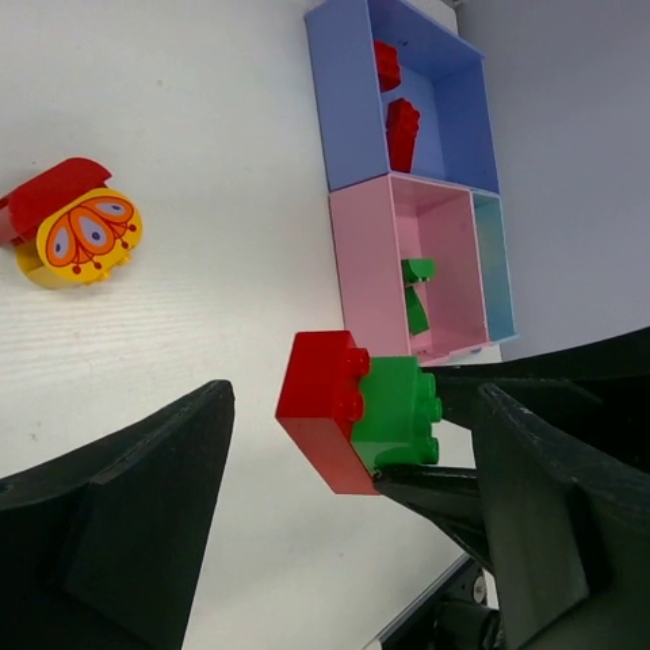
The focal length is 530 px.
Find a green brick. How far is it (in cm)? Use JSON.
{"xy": [393, 434], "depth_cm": 16.1}
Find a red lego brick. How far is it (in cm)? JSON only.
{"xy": [321, 405], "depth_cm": 15.4}
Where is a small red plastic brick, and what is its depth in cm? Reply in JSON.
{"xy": [387, 54], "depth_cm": 50.8}
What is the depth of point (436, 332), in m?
0.590
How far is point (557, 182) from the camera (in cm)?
72.0
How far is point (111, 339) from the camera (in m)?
0.320
